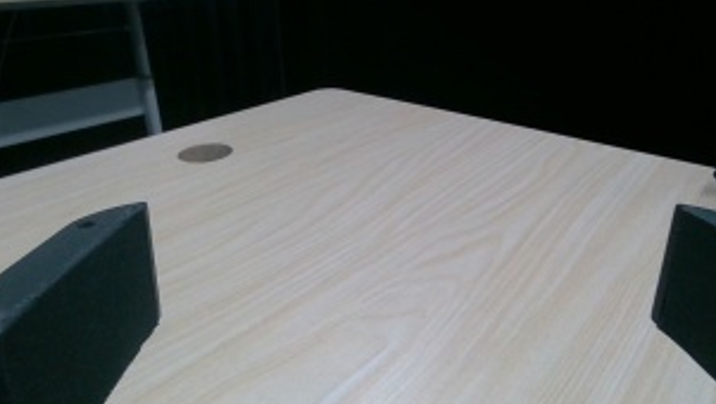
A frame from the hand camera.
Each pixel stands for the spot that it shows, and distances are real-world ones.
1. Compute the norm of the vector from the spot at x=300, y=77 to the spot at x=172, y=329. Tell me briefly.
Just about 1556 millimetres.
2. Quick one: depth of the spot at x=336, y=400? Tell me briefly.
I'd estimate 217 millimetres.
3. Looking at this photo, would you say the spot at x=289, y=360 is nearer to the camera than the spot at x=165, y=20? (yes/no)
yes
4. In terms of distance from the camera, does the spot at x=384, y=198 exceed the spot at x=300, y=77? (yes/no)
no
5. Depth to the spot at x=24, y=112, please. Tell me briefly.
The spot at x=24, y=112 sits about 1780 millimetres away.
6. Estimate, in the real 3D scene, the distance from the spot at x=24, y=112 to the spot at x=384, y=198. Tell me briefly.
Around 1852 millimetres.
